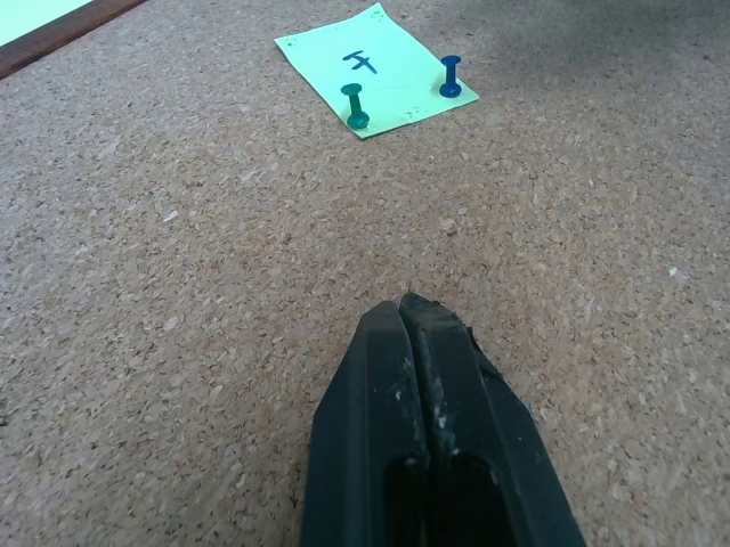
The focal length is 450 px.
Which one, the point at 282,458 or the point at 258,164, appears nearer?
the point at 282,458

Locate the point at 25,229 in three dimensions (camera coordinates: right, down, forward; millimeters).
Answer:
(-96, -14, 126)

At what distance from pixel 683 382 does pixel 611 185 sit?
0.062m

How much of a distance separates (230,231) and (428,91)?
3.53 inches

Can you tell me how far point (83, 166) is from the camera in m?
0.141

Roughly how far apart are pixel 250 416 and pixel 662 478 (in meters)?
0.083

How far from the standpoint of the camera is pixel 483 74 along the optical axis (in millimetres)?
169

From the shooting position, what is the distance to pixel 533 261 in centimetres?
11.7

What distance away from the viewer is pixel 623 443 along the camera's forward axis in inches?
3.55

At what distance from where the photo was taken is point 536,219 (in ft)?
0.410

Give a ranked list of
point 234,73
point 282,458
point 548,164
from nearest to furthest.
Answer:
1. point 282,458
2. point 548,164
3. point 234,73

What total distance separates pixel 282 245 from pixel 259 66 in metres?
0.093

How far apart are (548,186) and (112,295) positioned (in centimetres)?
12.4

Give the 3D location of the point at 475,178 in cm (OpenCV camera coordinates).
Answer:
(3.4, -3.0, 13.5)

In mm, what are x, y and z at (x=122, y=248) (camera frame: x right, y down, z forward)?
(-65, -8, 122)

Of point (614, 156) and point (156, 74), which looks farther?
point (156, 74)

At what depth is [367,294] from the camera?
11.2cm

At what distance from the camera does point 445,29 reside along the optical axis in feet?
0.623

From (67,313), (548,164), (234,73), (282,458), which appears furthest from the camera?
(234,73)

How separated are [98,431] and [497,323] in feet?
0.297

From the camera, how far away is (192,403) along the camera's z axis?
9.7 centimetres

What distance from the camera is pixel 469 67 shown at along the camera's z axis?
0.563ft

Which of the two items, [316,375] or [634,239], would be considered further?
[634,239]
